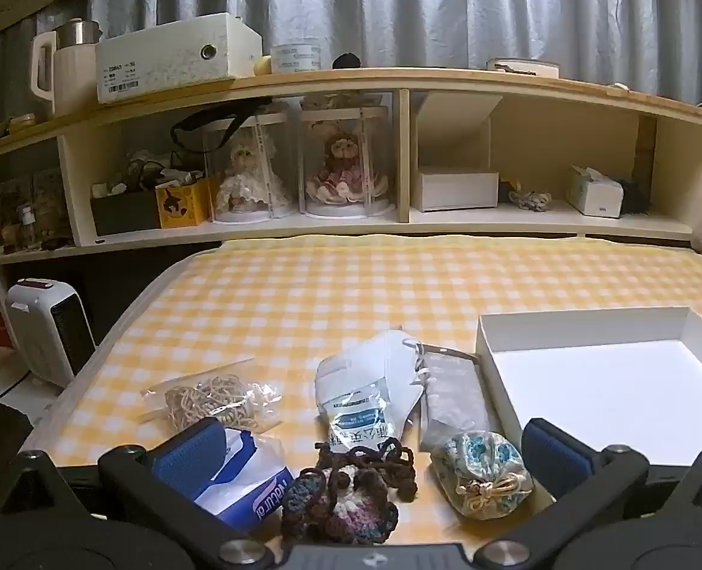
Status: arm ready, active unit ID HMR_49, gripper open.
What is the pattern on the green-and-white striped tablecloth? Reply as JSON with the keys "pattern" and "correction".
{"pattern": "checked", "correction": "The tablecloth is yellow and white with checks, not green and white with stripes."}
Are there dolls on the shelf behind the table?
Yes, two dolls sit in clear cases on the shelf.
Find the depth of the point at (400, 516). Tell me briefly.
It's 31.5 centimeters away.
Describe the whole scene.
A gripper reaches over a table covered with a checked cloth, where several small packets, pouches and an open white box are laid out. Behind the table is a wooden shelf holding two dolls in clear cases, along with boxes and other household items. A grey curtain hangs at the back.
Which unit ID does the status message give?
The unit ID is HMR_49.
Please tell me whether the point seen at (369, 390) or the floral drawstring pouch seen at (486, 471) is farther from the camera. Tell me briefly.
It would be the point seen at (369, 390).
From the camera, how far is the point at (215, 431)? Tell me briefly.
About 12.7 centimeters from the camera.
10 centimeters — is the crocheted pouch seen at (348, 492) closer than that to the camera? Return a boolean.
False
